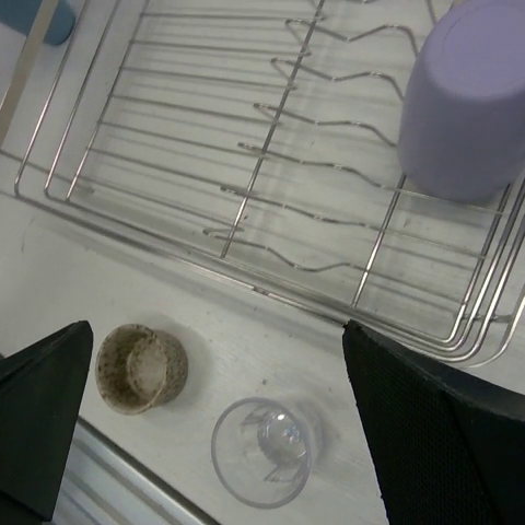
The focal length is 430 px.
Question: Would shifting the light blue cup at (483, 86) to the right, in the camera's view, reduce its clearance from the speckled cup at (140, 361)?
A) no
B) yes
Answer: A)

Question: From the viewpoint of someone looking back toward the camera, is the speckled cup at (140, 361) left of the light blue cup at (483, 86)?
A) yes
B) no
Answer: B)

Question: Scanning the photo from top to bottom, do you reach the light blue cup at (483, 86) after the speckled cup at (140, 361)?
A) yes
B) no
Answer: B)

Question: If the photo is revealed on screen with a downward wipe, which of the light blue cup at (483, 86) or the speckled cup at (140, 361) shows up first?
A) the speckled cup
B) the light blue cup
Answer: B)

